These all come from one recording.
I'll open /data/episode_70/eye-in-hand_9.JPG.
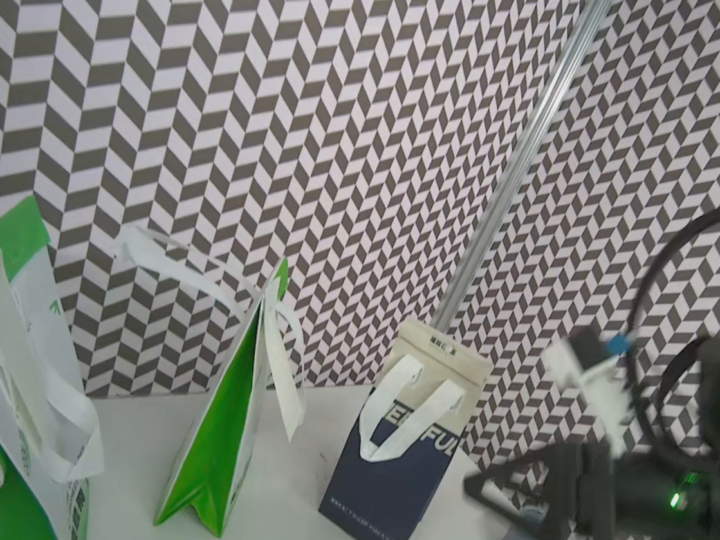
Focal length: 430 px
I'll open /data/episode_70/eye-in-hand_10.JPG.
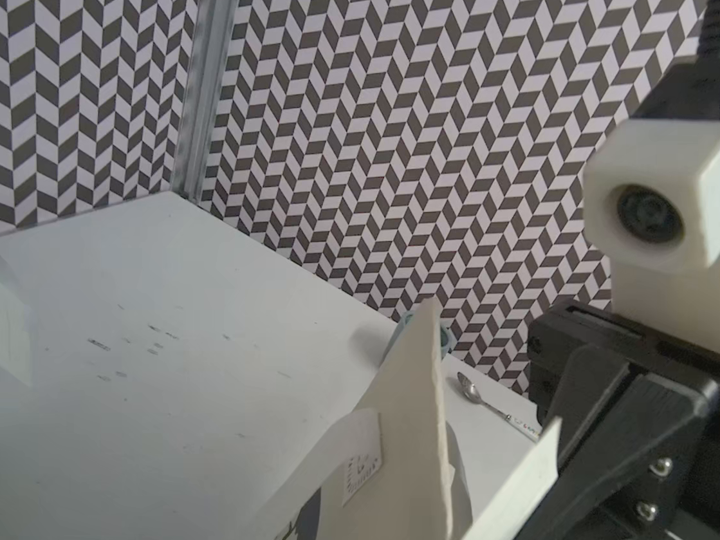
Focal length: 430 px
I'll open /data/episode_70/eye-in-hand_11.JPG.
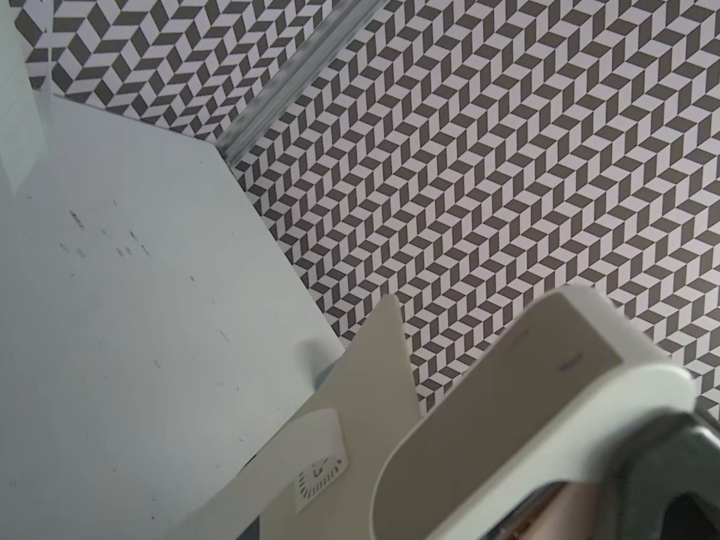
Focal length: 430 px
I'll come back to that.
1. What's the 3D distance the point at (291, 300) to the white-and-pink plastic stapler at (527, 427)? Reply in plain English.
Best guess: 64.9 cm.
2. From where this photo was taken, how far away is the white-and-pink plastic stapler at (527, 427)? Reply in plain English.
It's roughly 6.6 cm from the lens.
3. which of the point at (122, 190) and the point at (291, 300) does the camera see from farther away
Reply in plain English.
It would be the point at (291, 300).
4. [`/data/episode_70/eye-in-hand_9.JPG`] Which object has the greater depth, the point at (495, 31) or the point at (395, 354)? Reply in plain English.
The point at (495, 31) is further away.
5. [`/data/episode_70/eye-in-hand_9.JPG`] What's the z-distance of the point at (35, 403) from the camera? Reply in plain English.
31.0 cm, roughly.
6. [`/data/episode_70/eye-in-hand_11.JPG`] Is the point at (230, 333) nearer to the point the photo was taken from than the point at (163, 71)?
yes
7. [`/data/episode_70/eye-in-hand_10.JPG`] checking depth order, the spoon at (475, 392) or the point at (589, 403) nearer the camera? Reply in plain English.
Should be the point at (589, 403).
